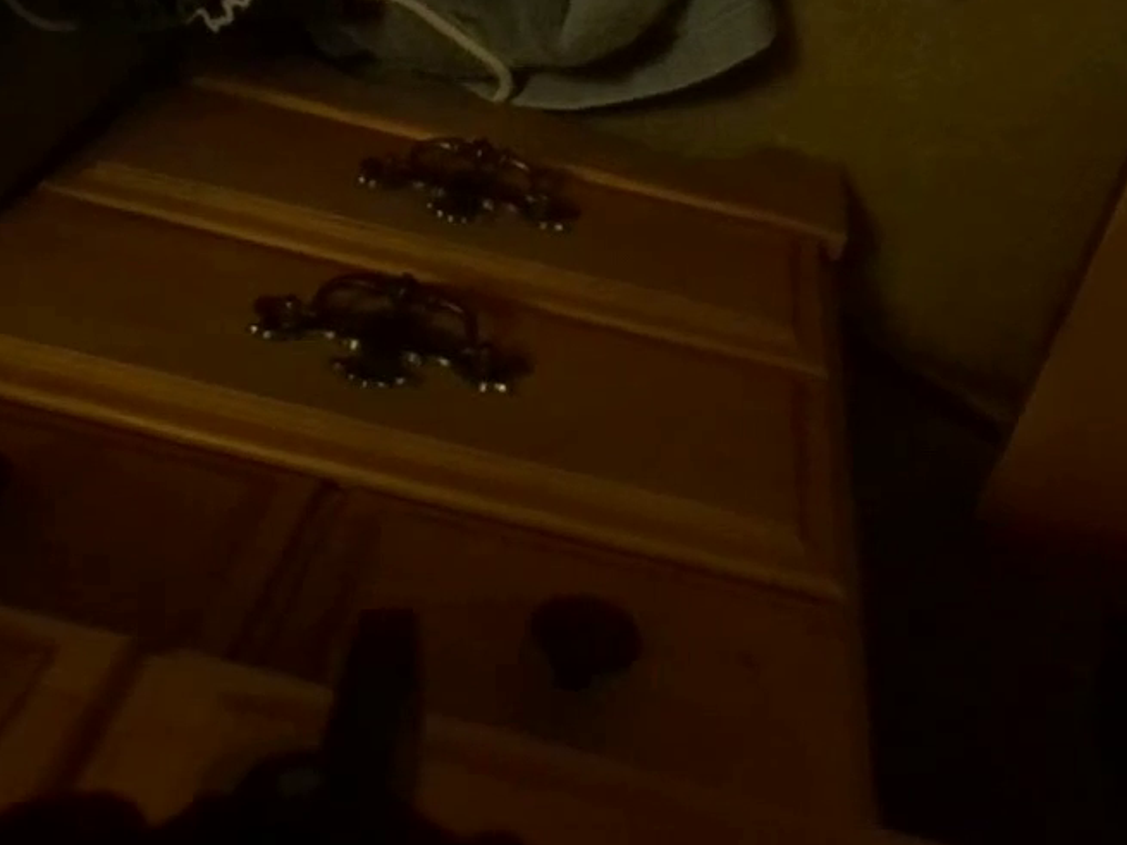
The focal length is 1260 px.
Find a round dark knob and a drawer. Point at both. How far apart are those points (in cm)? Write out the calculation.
Round dark knob: pixel (587, 637), depth ≈ 35.5 cm
Drawer: pixel (90, 525), depth ≈ 38.3 cm
Gap in the image plane ≈ 15.3 cm
Depth gap = 38.3 − 35.5 = 2.8 cm
Distance = √(gap in the image plane² + depth gap²) = √(15.3² + 2.8²) = 15.6 cm
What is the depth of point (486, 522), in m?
0.419
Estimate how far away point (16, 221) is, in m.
0.512
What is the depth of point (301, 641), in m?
0.362
